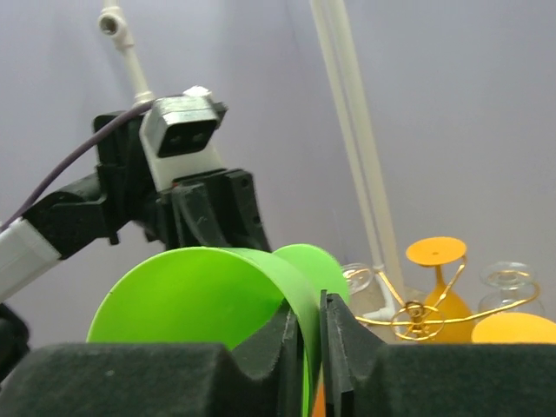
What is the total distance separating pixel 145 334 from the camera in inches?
6.16

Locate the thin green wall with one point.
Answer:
(195, 295)

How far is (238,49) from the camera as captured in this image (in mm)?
911

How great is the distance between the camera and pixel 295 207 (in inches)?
41.27

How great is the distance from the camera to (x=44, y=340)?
78.9 centimetres

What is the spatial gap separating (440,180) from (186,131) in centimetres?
63.8

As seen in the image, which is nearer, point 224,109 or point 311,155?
point 224,109

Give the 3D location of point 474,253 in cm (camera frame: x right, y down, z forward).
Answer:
(42.1, 9.6, 76.3)

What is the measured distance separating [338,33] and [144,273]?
0.70 meters

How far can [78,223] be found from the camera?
36.6 cm

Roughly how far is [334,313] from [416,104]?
2.406 ft

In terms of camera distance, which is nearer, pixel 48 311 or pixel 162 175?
pixel 162 175

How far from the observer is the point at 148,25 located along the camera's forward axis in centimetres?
81.0

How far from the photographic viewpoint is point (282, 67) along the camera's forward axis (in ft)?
3.20

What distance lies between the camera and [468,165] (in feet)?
2.30

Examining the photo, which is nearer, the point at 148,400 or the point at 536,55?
the point at 148,400

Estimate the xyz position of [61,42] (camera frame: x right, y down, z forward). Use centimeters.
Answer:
(-40.3, -31.2, 75.2)

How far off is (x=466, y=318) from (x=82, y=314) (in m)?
0.75
